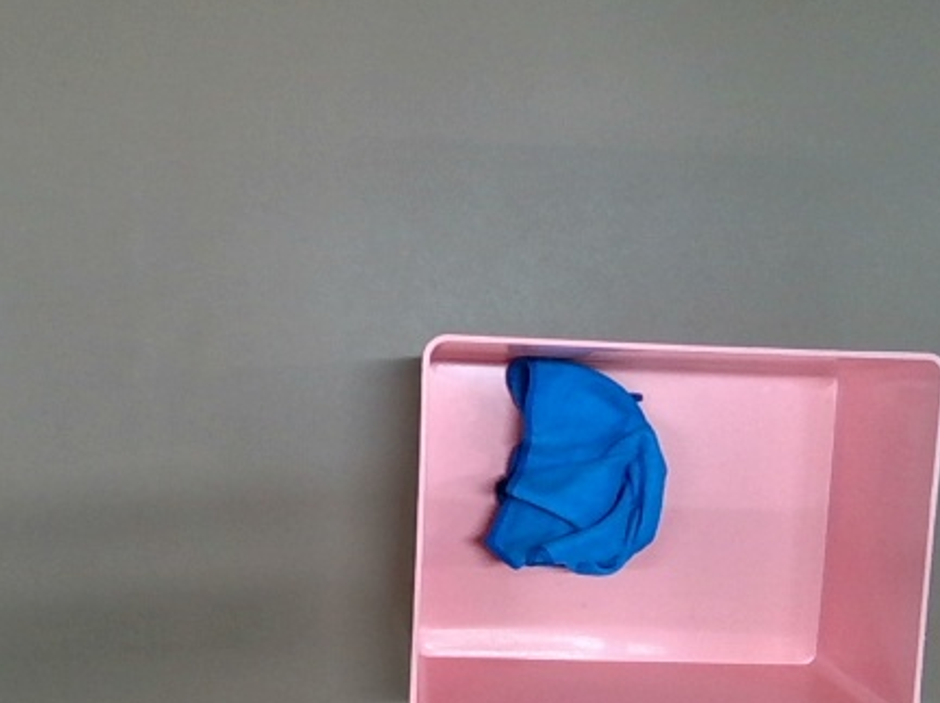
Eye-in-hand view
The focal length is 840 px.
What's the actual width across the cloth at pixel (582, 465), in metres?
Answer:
Approx. 0.108 m
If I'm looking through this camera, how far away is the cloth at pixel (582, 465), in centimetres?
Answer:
Approx. 57.4 cm
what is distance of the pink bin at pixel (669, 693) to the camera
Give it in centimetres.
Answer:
Approx. 57.6 cm
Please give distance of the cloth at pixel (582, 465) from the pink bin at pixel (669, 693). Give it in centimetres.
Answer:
Approx. 16.8 cm
